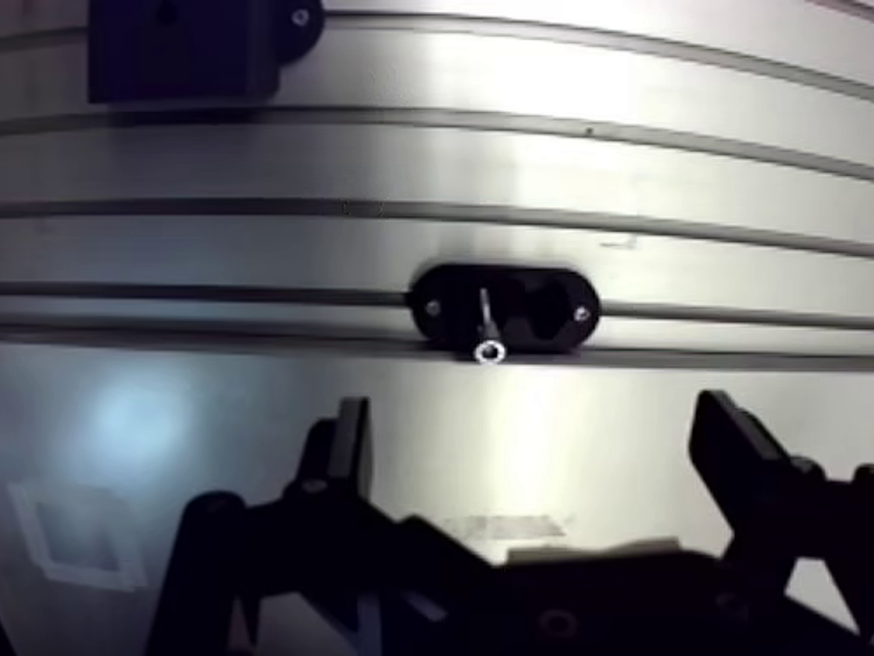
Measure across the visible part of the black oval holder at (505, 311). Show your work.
Real size ≈ 10.5 cm
Edges: (410, 310), (600, 310)
Apparent size = 600 - 410 = 190 px
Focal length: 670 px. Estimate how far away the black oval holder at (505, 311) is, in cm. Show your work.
Distance = focal length * real size / apparent size = 670 * 10.5 / 190 = 37.0 cm
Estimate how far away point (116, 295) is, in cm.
36.5
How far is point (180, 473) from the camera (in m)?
0.397
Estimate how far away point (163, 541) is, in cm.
41.9
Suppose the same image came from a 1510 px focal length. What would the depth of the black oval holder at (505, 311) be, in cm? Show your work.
Distance = focal length * real size / apparent size = 1510 * 10.5 / 190 = 83.4 cm
